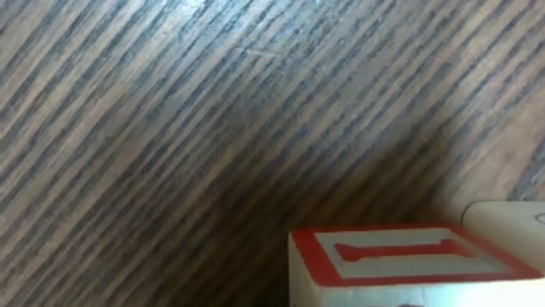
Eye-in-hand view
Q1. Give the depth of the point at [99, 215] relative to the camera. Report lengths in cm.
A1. 9.7

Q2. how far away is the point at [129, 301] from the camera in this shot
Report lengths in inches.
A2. 3.9

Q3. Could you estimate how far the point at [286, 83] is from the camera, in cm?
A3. 9.5

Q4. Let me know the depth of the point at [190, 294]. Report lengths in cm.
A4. 9.9

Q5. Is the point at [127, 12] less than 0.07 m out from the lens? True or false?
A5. False

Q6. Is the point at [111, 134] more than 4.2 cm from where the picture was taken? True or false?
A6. True

